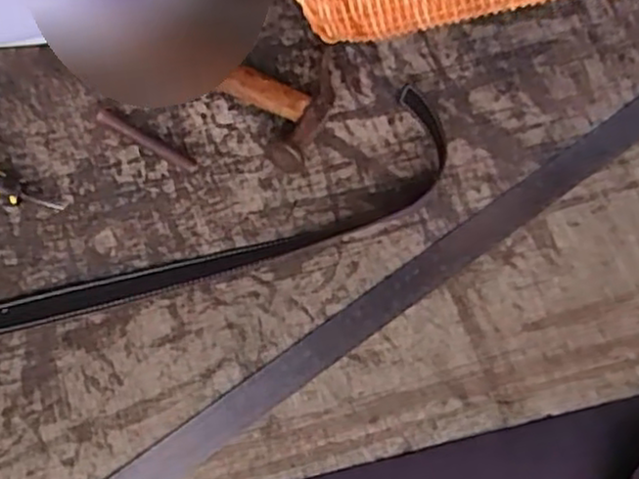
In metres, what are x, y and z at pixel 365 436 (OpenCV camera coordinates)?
(0.032, 0.142, 0.522)

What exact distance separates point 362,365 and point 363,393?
0.022 metres

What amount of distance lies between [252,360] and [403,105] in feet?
0.861

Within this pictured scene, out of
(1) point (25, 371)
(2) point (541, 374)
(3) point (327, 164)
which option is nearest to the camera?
(1) point (25, 371)

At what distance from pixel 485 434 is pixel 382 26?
1.053ft

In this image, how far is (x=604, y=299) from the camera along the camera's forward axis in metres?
0.599

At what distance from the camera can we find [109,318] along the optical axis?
53.1cm

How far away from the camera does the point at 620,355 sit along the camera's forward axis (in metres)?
0.584

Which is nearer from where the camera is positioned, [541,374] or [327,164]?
[541,374]

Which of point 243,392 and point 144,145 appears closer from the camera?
point 243,392

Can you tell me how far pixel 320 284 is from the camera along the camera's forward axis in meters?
0.569

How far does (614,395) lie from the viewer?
0.567 metres

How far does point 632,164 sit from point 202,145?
14.09 inches

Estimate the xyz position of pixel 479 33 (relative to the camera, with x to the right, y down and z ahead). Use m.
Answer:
(0.140, -0.183, 0.700)

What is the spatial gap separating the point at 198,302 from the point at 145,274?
0.048 m

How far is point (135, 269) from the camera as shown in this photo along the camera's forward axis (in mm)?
552

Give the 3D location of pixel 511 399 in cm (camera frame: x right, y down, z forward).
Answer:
(13.7, 11.8, 54.9)

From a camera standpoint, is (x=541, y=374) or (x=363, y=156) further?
(x=363, y=156)

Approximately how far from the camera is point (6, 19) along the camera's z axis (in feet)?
1.049

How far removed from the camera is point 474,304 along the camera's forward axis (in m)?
0.579

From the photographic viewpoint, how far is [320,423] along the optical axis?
52.0 cm

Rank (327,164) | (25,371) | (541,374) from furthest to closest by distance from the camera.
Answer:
(327,164)
(541,374)
(25,371)

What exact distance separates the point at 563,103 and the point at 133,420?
455 millimetres
